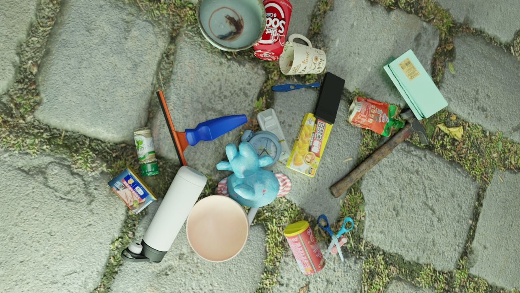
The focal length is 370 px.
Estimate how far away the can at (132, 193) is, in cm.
83.6
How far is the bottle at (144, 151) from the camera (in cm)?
85.0
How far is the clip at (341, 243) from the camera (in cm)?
99.0
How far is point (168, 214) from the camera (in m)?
0.80
